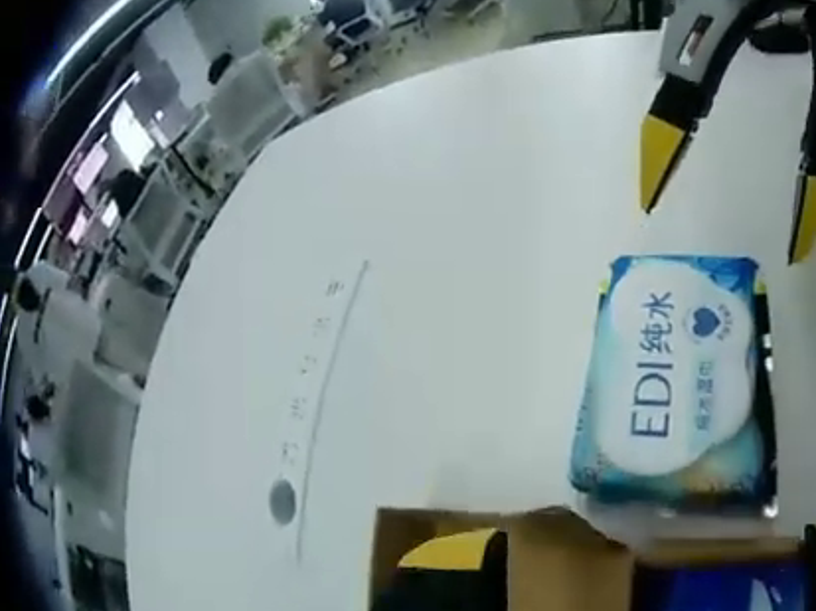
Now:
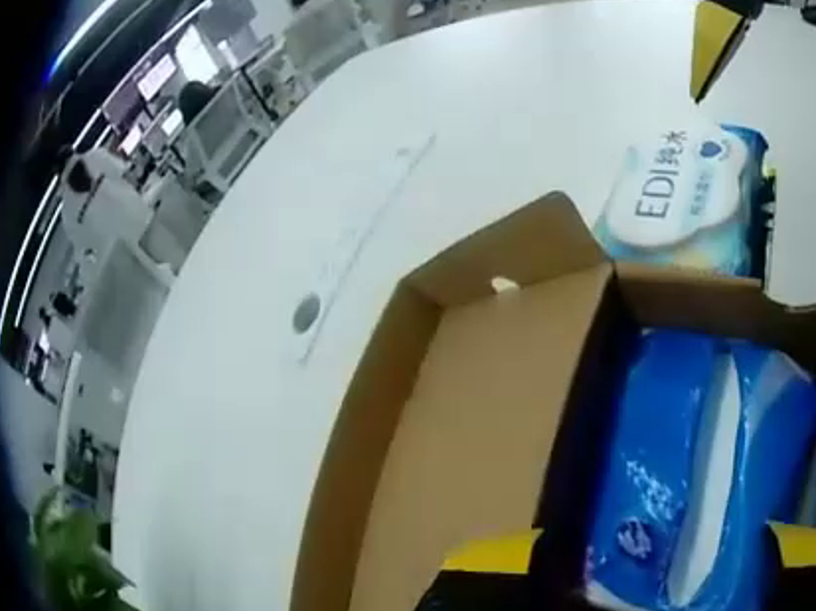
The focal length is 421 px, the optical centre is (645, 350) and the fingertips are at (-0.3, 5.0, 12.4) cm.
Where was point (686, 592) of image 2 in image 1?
out of view
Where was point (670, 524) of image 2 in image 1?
out of view
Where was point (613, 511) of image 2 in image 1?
out of view
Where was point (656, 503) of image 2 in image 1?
out of view
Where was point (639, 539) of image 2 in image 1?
out of view
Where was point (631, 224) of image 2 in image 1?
[628, 447]
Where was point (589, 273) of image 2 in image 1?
[612, 567]
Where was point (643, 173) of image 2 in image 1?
[629, 367]
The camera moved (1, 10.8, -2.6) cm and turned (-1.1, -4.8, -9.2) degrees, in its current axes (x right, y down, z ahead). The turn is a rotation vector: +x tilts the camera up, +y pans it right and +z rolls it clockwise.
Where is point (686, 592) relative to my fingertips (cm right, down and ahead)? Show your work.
In image 1: out of view, so can't triangulate
Depth by eye ≈ 14.3 cm
Right of the camera ≈ 1.6 cm
Down from the camera ≈ 9.3 cm
Offset = (right, down, depth) - fingertips = (1.6, 9.3, 14.3) - (-0.3, 5.0, 12.4) = (1.9, 4.3, 1.9) cm
Would the fingertips close on that exact spot? no
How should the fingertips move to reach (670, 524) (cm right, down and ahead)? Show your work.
In image 1: out of view, so can't triangulate
Depth by eye ≈ 15.4 cm
Right of the camera ≈ 1.0 cm
Down from the camera ≈ 6.8 cm
Offset = (right, down, depth) - fingertips = (1.0, 6.8, 15.4) - (-0.3, 5.0, 12.4) = (1.3, 1.8, 3.0) cm
Would the fingertips close on that exact spot? no
